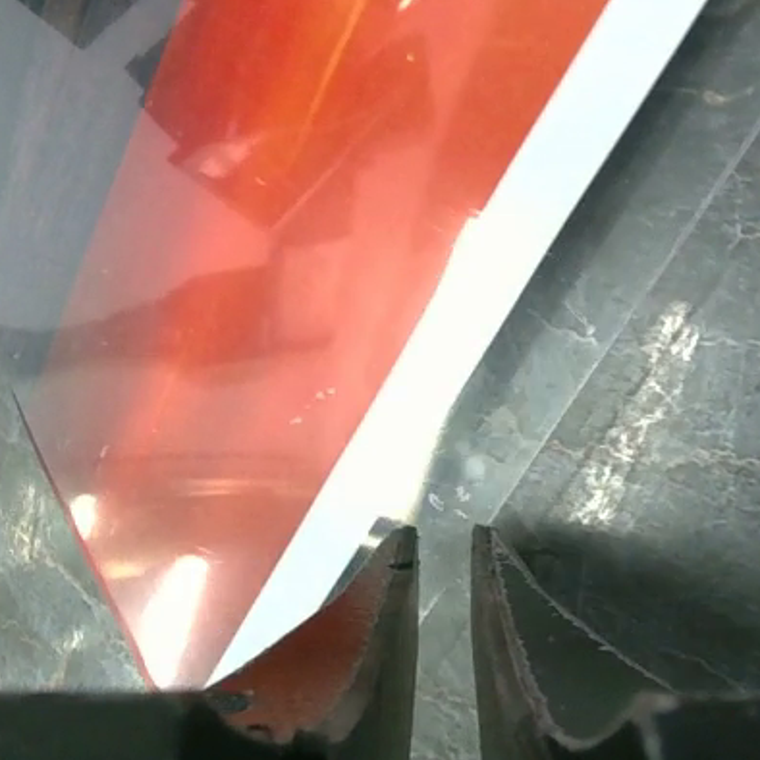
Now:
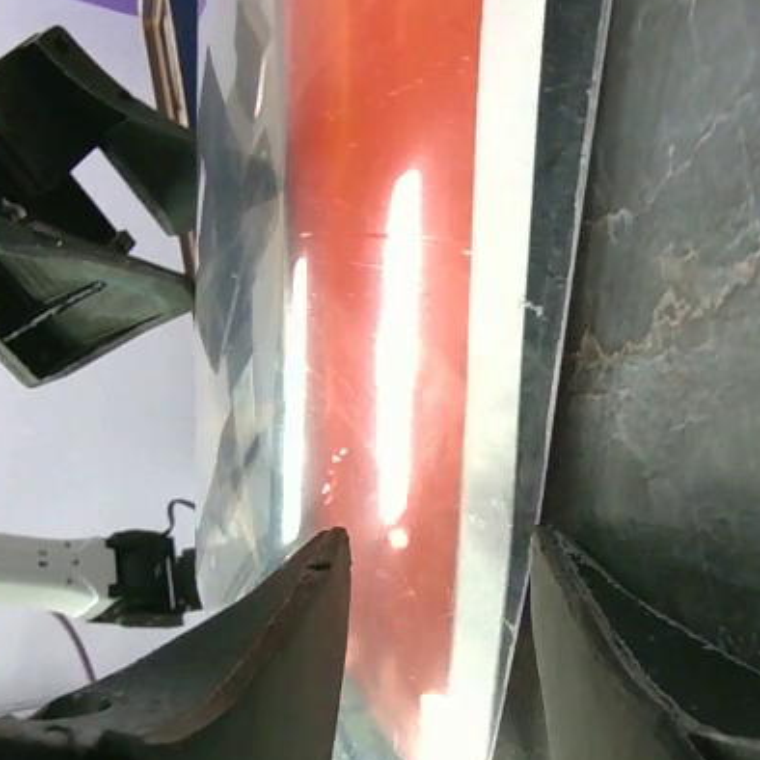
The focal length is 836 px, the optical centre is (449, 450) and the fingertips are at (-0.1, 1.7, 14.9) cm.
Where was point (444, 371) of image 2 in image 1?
[356, 381]
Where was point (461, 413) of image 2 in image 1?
[357, 422]
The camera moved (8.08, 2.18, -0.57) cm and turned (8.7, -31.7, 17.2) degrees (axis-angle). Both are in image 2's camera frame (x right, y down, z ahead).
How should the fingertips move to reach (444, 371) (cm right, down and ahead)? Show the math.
Match in image 1: (356, 381)
Lens distortion: small
Corrected for the turn = (356, 381) rotated by (-8.7, 31.7, -17.2) degrees = (840, 467)
Disparity in x = 840 − 444 = 396 px
Pixels from centre = 840 − 449 = 391 px
Depth = (focal length × move right − pixels from centre × move ahead) / disparity = (836 × 8.08 − 391 × (-0.57)) / 396 = (6754.88 − (-222.87)) / 396 = 6977.75 / 396 = 17.6 cm
Right of the camera = (x − centre x) × depth / focal length = (444 − 449) × 17.6 / 836 = -0.1 cm
Down from the camera = (y − centre y) × depth / focal length = (371 − 450) × 17.6 / 836 = -1.7 cm
From the fingertips = (right, down, depth) − fingertips = (-0.1, -1.7, 17.6) − (-0.1, 1.7, 14.9) = (0.0, -3.4, 2.7) cm
Is that point where the fingertips would close? no
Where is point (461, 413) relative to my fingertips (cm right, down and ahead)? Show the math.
Match in image 1: (357, 422)
Lens distortion: small
Corrected for the turn = (357, 422) rotated by (-8.7, 31.7, -17.2) degrees = (857, 510)
Disparity in x = 857 − 461 = 396 px
Pixels from centre = 857 − 449 = 408 px
Depth = (focal length × move right − pixels from centre × move ahead) / disparity = (836 × 8.08 − 408 × (-0.57)) / 396 = (6754.88 − (-232.56)) / 396 = 6987.44 / 396 = 17.6 cm
Right of the camera = (x − centre x) × depth / focal length = (461 − 449) × 17.6 / 836 = 0.3 cm
Down from the camera = (y − centre y) × depth / focal length = (413 − 450) × 17.6 / 836 = -0.8 cm
From the fingertips = (right, down, depth) − fingertips = (0.3, -0.8, 17.6) − (-0.1, 1.7, 14.9) = (0.4, -2.5, 2.7) cm
Is that point where the fingertips would close? no
